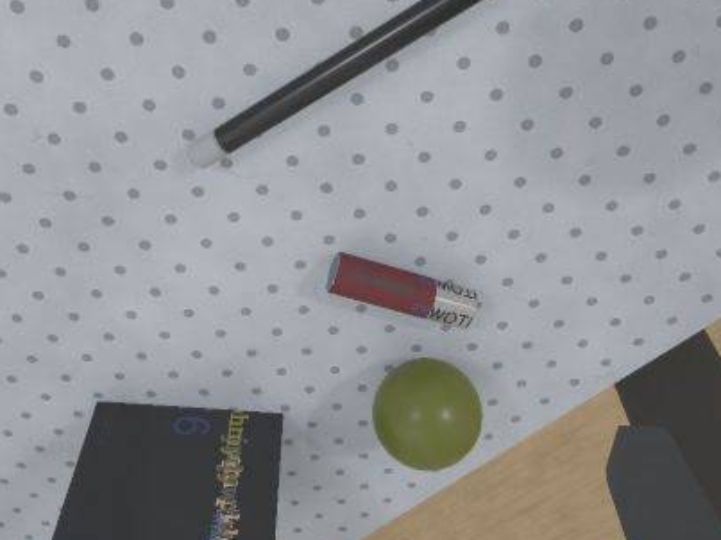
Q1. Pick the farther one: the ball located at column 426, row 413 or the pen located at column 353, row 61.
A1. ball

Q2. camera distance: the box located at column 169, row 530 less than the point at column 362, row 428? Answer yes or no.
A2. yes

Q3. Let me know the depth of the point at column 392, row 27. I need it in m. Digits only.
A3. 0.203

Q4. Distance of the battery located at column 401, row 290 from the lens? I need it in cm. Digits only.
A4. 25.4

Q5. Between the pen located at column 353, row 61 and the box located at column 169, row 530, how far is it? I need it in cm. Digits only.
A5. 16.8

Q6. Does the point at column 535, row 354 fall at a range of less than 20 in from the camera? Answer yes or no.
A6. yes

